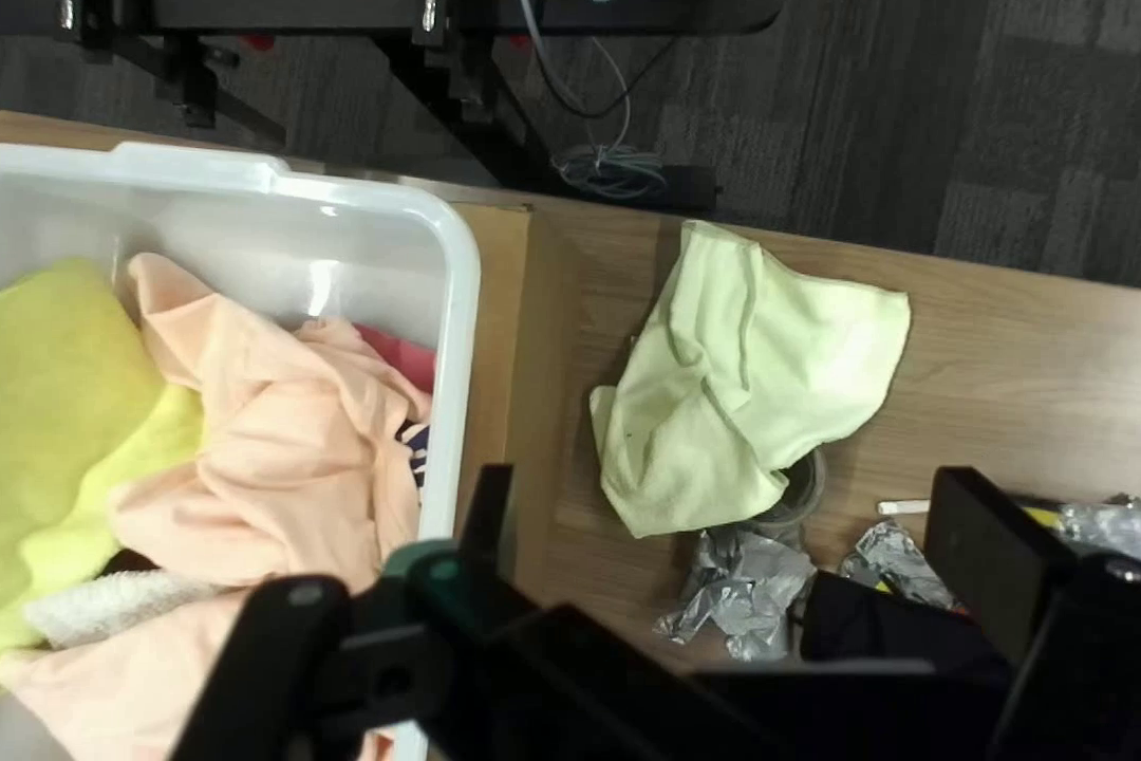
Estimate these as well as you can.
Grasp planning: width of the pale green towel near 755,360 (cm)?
18 cm.
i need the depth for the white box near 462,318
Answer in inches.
13 in.
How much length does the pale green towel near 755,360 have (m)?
0.25 m.
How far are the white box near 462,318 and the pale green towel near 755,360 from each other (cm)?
39 cm.
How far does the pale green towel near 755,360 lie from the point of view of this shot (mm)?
670 mm.
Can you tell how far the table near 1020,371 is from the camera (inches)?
26 in.
